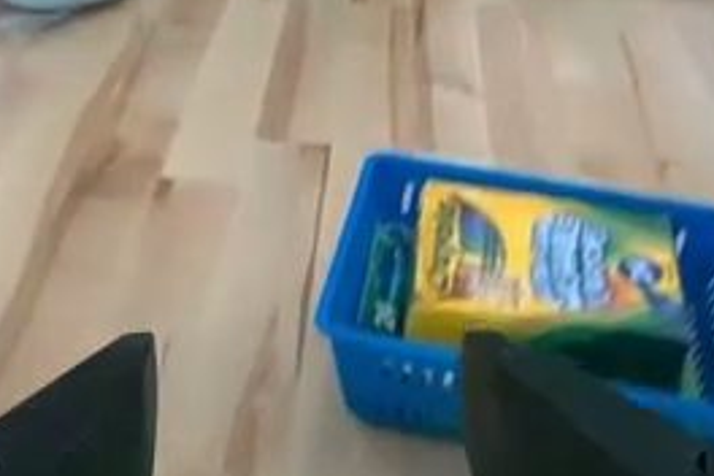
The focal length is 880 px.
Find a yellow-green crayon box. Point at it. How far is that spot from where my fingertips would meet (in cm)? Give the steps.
Where the fingertips would meet: pixel (315, 363), depth ~ 11.0 cm
Yellow-green crayon box: pixel (536, 266), depth ~ 33.3 cm
Ahead = object depth - fingertip depth = 33.3 - 11.0 = 22.3 cm
Right of the fingertips ~ 10.5 cm
Down from the fingertips ~ 0.2 cm
Total distance = sqrt(ahead**2 + right**2 + down**2) = sqrt(22.3**2 + 10.5**2 + 0.2**2) = 24.6 cm
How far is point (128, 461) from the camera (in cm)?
8.6
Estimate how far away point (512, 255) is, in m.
0.34
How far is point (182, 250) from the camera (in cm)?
41.8
